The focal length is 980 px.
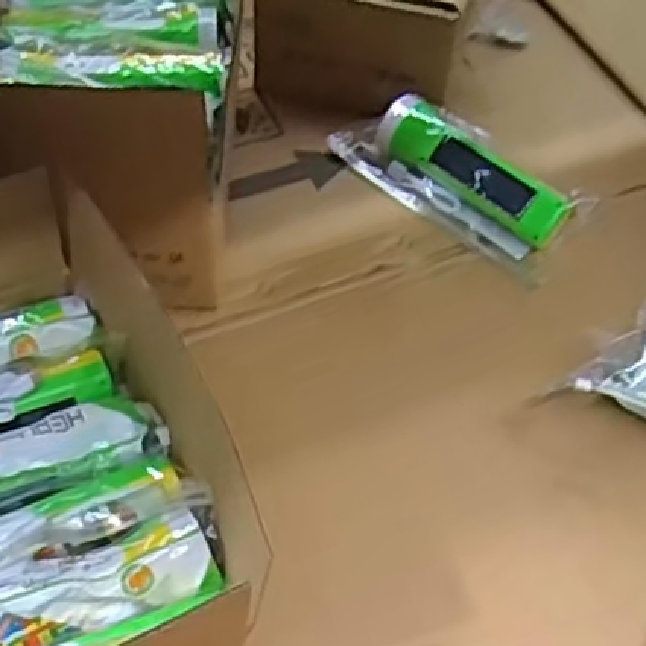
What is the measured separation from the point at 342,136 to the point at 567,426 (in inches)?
13.31

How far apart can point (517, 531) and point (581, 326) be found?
177 mm

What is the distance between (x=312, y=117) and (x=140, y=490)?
49.6cm

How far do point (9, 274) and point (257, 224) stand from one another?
0.257 meters

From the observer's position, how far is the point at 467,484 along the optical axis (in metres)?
0.687

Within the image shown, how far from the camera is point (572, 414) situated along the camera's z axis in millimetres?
719

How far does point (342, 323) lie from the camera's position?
0.766 meters

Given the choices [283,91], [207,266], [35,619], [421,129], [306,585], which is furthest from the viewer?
[283,91]

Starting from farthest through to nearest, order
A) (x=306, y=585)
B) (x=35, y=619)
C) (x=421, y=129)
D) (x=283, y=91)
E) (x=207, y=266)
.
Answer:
(x=283, y=91), (x=421, y=129), (x=207, y=266), (x=306, y=585), (x=35, y=619)

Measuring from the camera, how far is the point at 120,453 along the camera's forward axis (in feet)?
1.843

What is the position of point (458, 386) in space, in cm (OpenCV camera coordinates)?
(10.1, 4.8, 73.2)

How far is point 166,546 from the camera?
507 millimetres

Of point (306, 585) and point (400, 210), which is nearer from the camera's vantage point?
point (306, 585)

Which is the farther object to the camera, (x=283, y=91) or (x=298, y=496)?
(x=283, y=91)

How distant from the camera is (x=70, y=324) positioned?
0.607 metres

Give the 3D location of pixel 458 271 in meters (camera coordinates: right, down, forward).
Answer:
(0.109, -0.041, 0.798)

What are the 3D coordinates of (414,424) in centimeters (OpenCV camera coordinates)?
(6.7, 7.5, 71.5)

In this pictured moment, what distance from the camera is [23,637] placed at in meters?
0.486

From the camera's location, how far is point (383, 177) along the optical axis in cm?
87.0

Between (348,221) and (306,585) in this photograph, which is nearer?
(306,585)

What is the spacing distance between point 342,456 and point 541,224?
26.9 cm

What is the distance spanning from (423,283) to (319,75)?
238 mm

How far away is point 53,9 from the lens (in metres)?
0.804
